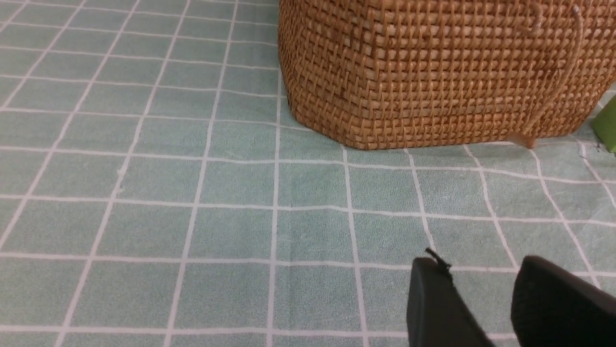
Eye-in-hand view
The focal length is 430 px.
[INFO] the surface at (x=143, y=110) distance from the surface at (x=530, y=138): 29cm
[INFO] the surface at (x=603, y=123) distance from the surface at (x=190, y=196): 33cm
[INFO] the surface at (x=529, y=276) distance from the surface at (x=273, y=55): 33cm
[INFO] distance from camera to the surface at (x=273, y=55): 39cm
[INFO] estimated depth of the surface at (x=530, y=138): 34cm
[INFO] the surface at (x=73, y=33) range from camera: 38cm
